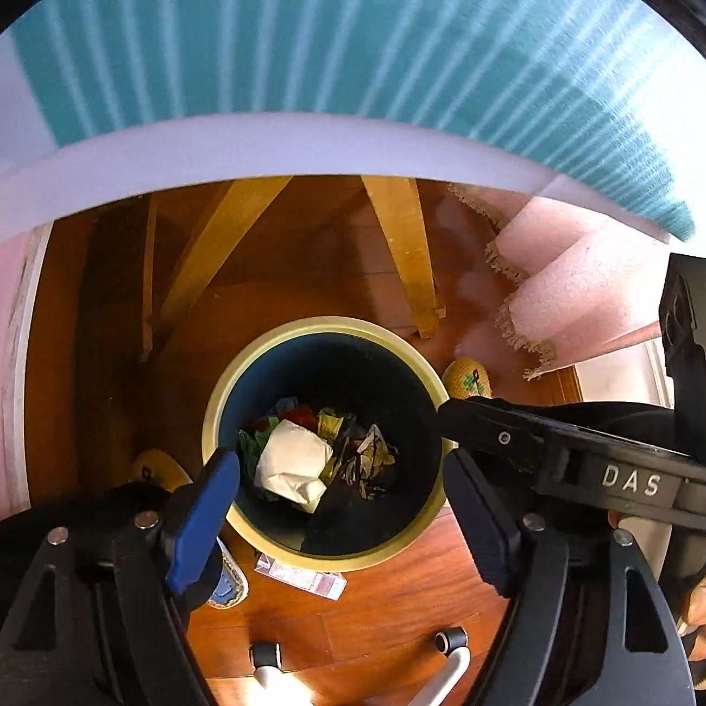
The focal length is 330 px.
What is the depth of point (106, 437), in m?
0.456
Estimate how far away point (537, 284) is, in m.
0.459
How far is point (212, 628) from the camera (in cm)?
40.4
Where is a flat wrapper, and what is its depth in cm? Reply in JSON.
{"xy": [301, 577], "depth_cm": 42.6}
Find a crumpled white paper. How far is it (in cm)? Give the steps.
Position in the image: (292, 462)
Edges: (263, 449), (320, 477)
Apparent size = √((320 − 263)² + (477 − 449)²) = 64 px
Actual size ≈ 7.1 cm
Distance from the camera = focal length × actual size ÷ apparent size = 330 × 7.1 ÷ 64 = 36.6 cm
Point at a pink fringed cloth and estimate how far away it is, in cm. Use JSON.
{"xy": [572, 294], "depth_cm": 39.6}
